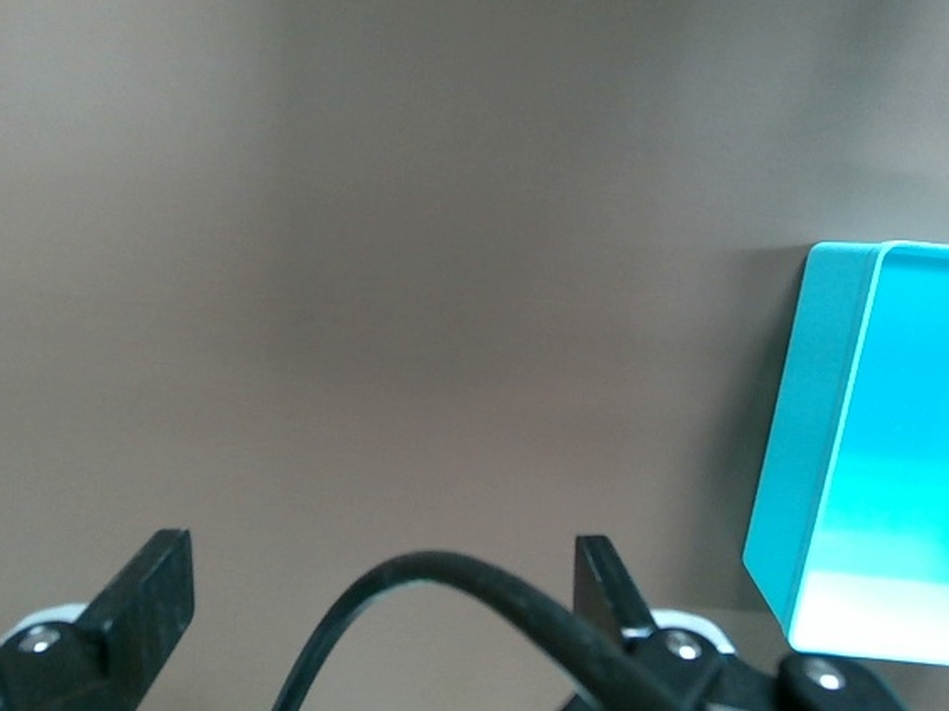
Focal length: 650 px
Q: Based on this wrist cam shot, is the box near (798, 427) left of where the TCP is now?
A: No
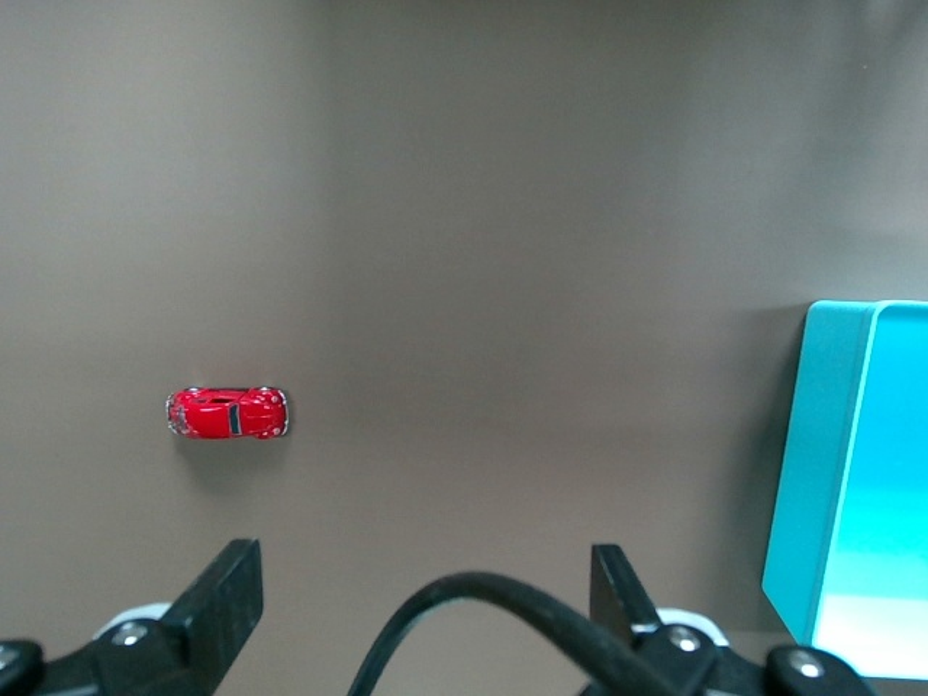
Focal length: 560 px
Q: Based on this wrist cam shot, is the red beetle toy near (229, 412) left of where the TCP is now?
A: Yes
